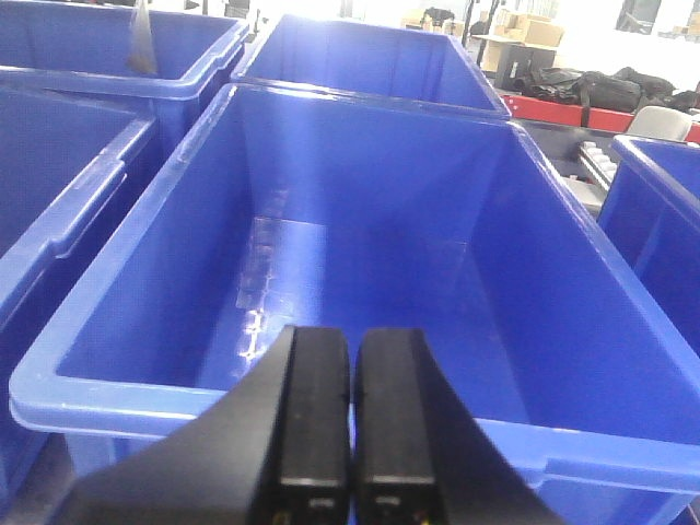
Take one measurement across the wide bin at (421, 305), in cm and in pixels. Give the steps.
Physical size ≈ 34.8 cm
Edge pixels: (87, 270), (677, 332)
Apparent size = √((677 - 87)² + (332 - 270)²) = 593 px
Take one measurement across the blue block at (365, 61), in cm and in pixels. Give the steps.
Physical size ≈ 33.6 cm
Edge pixels: (254, 45), (486, 79)
Apparent size = √((486 - 254)² + (79 - 45)²) = 234 px
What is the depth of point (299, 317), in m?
0.539
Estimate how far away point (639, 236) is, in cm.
56.9
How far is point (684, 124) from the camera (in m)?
2.009
